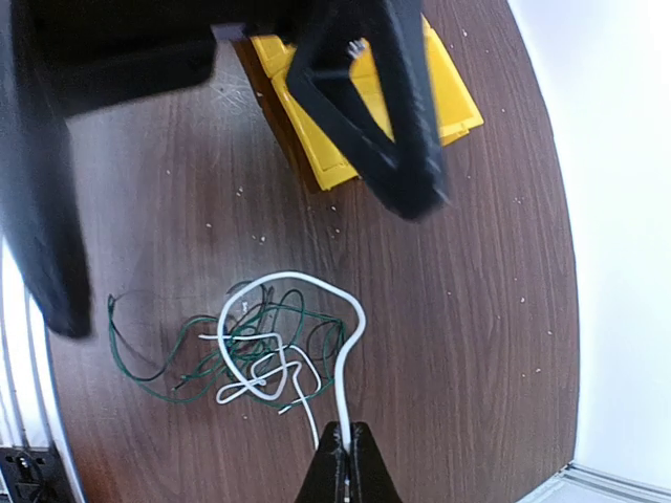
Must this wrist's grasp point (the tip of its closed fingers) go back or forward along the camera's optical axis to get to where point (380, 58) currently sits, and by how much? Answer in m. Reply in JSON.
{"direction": "back", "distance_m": 0.020}

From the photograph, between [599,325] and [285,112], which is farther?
[599,325]

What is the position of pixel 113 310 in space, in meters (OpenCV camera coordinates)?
(-0.189, 0.051, 0.252)

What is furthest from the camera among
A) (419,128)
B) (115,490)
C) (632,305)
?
(632,305)

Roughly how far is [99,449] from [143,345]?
110mm

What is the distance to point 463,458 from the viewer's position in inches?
14.70

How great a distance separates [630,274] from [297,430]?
1.756 ft

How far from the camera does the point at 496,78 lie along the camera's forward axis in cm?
48.1

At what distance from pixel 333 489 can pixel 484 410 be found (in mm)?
410

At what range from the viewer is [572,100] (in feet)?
1.645

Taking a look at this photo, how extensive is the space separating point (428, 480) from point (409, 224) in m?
0.302

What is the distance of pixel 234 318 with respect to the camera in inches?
11.55

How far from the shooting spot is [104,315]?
0.248 m

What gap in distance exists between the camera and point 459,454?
0.372 m

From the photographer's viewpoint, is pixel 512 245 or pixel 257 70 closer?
pixel 257 70

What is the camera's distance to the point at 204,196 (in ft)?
0.967

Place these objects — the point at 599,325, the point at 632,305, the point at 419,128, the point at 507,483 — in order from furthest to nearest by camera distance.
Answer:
1. the point at 599,325
2. the point at 632,305
3. the point at 507,483
4. the point at 419,128

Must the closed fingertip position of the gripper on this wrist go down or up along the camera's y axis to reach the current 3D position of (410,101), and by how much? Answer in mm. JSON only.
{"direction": "up", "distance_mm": 85}

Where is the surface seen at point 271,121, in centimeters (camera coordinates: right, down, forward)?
(-6.8, -12.5, 32.7)

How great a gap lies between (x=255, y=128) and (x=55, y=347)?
27.2cm

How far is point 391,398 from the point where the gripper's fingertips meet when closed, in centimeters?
27.5

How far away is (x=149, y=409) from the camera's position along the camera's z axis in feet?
0.829

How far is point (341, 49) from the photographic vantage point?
0.323 feet

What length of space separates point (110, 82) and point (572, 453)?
29.73 inches

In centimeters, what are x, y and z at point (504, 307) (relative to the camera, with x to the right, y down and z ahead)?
(21.1, 7.5, 42.2)

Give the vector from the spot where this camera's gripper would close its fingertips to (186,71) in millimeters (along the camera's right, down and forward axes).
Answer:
(-51, -111, 5)
